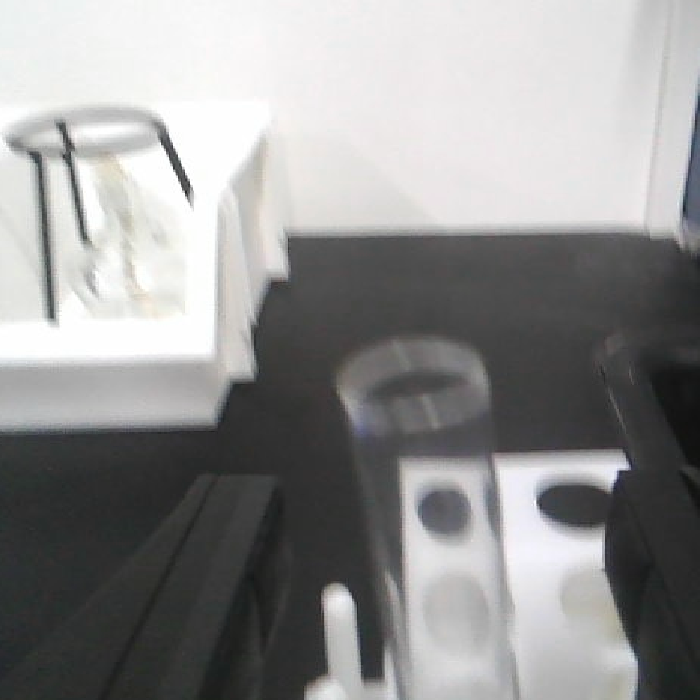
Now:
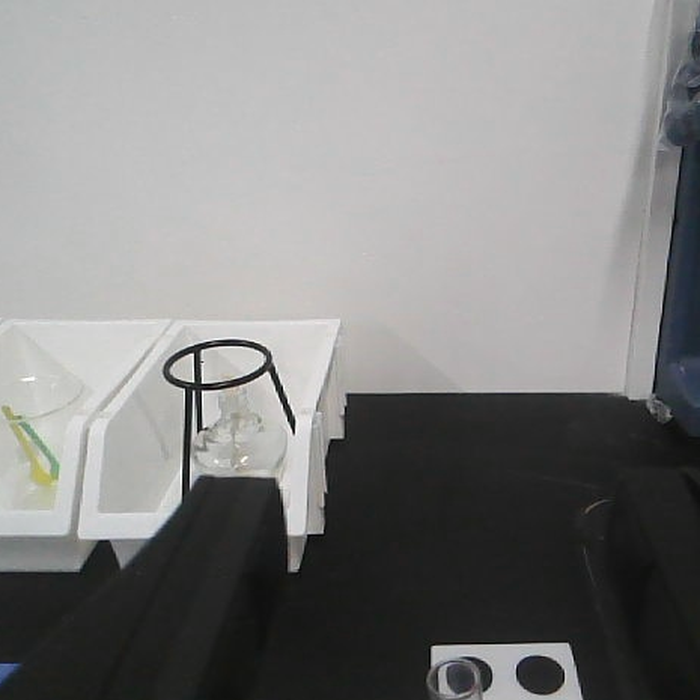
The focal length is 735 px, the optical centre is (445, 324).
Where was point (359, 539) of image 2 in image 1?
[301, 383]
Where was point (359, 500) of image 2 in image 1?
[303, 341]
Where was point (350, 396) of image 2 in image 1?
[293, 238]
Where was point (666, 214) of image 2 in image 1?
out of view
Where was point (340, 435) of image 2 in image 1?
[282, 275]
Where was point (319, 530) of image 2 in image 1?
[249, 373]
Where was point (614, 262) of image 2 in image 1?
[636, 44]
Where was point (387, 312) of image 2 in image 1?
[341, 121]
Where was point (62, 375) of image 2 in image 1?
out of view
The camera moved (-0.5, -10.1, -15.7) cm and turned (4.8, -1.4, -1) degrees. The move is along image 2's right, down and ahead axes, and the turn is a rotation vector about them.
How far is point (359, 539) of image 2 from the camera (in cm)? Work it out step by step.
In image 1: (301, 383)
Lens distortion: small
With the camera's turn undone = (301, 383) rotated by (-4.8, 1.4, 1) degrees = (317, 443)
Disparity in y = 443 - 539 = -96 px
Pixels from centre = 443 - 324 = 119 px
Depth = (focal length * move down - pixels from centre * move ahead) / disparity = (735 * (-10.1) - 119 * (-15.7)) / (-96) = (-7423.5 - (-1868.3)) / (-96) = -5555.2 / (-96) = 57.9 cm
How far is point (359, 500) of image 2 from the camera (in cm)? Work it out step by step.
In image 1: (303, 341)
Lens distortion: small
With the camera's turn undone = (303, 341) rotated by (-4.8, 1.4, 1) degrees = (320, 400)
Disparity in y = 400 - 500 = -100 px
Pixels from centre = 400 - 324 = 76 px
Depth = (focal length * move down - pixels from centre * move ahead) / disparity = (735 * (-10.1) - 76 * (-15.7)) / (-100) = (-7423.5 - (-1193.2)) / (-100) = -6230.3 / (-100) = 62.3 cm
